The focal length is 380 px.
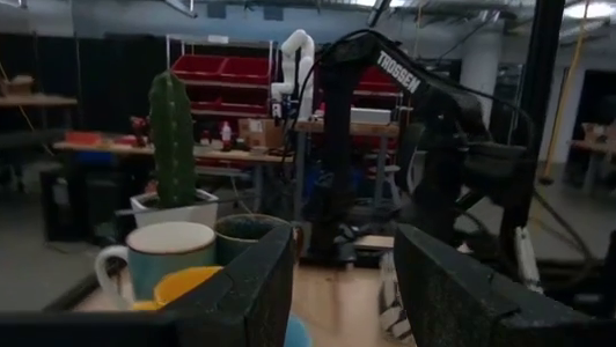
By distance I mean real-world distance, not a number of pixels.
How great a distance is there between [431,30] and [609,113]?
2572mm

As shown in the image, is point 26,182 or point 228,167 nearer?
point 228,167

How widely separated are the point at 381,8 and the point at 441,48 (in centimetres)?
100.2

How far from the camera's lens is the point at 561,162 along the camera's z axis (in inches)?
198.06

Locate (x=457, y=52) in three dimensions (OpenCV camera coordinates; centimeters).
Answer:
(207.8, -167.4, 514.3)

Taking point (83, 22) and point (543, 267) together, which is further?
point (83, 22)

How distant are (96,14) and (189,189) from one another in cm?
574.4

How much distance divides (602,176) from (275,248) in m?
5.839

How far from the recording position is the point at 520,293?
2.52 inches

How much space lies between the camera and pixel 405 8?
513.3cm

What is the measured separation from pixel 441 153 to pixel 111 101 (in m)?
4.986

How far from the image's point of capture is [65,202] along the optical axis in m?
3.035

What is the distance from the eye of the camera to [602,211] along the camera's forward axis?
419.7 centimetres

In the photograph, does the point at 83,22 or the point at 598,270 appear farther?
the point at 83,22

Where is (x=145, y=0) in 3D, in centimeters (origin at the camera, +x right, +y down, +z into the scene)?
(-224.0, -238.8, 522.1)

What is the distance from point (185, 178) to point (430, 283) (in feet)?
2.069

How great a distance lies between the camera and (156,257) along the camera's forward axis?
387mm

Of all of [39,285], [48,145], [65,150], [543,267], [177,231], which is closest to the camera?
[177,231]

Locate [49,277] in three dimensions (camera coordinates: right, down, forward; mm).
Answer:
(-1718, 689, 2494)

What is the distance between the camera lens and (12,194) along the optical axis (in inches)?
163.91

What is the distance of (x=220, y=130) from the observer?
3670 mm

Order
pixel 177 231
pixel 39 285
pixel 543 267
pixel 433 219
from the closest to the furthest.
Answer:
pixel 177 231 → pixel 433 219 → pixel 543 267 → pixel 39 285

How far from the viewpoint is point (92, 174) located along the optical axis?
3087mm
